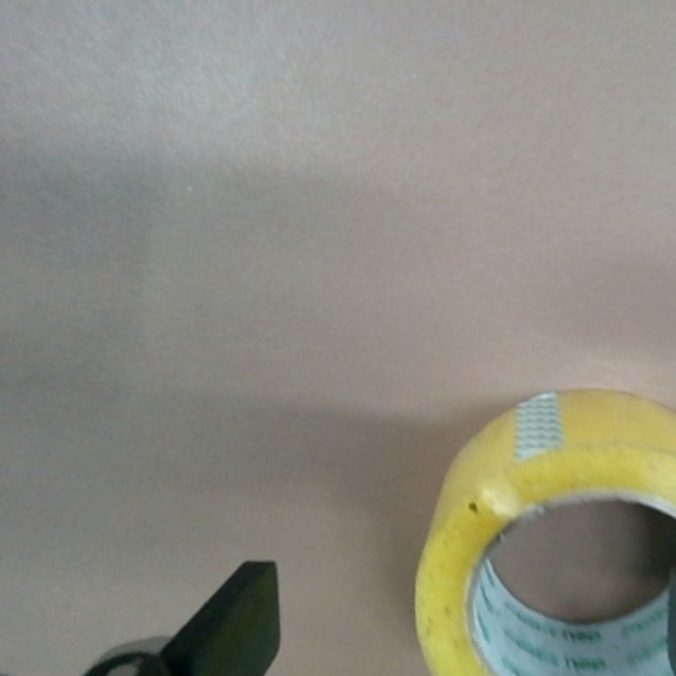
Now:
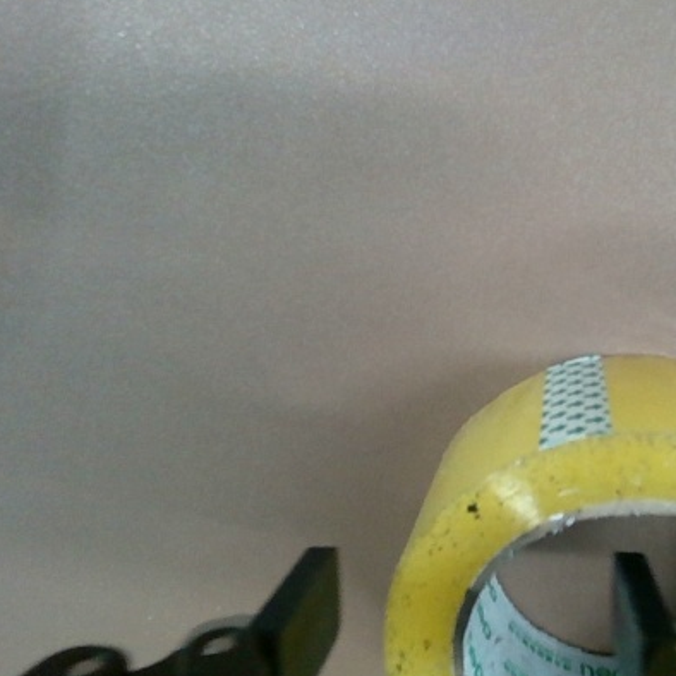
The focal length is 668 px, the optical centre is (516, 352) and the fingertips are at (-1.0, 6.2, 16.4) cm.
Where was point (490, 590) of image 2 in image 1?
[488, 577]
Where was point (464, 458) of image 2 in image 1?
[463, 472]
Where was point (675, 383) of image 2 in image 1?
[609, 407]
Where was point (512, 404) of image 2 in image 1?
[494, 431]
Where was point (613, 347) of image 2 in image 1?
[565, 385]
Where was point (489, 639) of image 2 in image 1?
[491, 611]
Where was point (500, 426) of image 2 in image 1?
[486, 448]
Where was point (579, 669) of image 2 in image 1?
[562, 635]
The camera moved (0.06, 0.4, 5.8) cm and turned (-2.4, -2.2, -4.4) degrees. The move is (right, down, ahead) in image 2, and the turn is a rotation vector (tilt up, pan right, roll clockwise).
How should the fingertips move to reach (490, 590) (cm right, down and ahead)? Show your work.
Same point in image 1: (488, 577)
Lens distortion: small
Without the rotation = (488, 577) rotated by (2.4, 2.2, 4.4) degrees = (498, 544)
Shift in y = 544 - 590 = -46 px
Pixels from centre = 544 - 352 = 192 px
Depth = (focal length * move down - pixels from centre * move ahead) / shift = (668 * 0.4 - 192 * 5.8) / (-46) = (267.2 - 1113.6) / (-46) = -846.4 / (-46) = 18.4 cm
Right of the camera = (x - centre x) * depth / focal length = (490 - 516) * 18.4 / 668 = -0.7 cm
Down from the camera = (y - centre y) * depth / focal length = (590 - 352) * 18.4 / 668 = 6.6 cm
Offset = (right, down, depth) - fingertips = (-0.7, 6.6, 18.4) - (-1.0, 6.2, 16.4) = (0.3, 0.4, 2.0) cm
Between the fingers? no
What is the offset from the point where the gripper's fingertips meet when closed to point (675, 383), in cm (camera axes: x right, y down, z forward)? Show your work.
Same point in image 1: (609, 407)
Lens distortion: small
Without the rotation = (609, 407) rotated by (2.4, 2.2, 4.4) degrees = (632, 387)
Shift in x = 632 - 675 = -43 px
Pixels from centre = 632 - 516 = 116 px
Depth = (focal length * move right - pixels from centre * move ahead) / shift = (668 * 0.06 - 116 * 5.8) / (-43) = (40.08 - 672.8) / (-43) = -632.72 / (-43) = 14.7 cm
Right of the camera = (x - centre x) * depth / focal length = (675 - 516) * 14.7 / 668 = 3.5 cm
Down from the camera = (y - centre y) * depth / focal length = (383 - 352) * 14.7 / 668 = 0.7 cm
Offset = (right, down, depth) - fingertips = (3.5, 0.7, 14.7) - (-1.0, 6.2, 16.4) = (4.5, -5.5, -1.7) cm
Between the fingers? no
